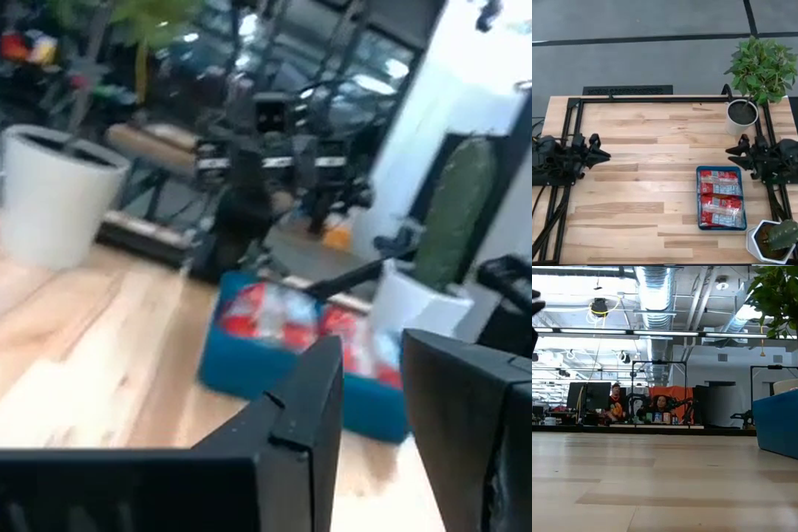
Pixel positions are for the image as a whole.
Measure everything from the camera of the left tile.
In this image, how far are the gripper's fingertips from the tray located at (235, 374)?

371 millimetres

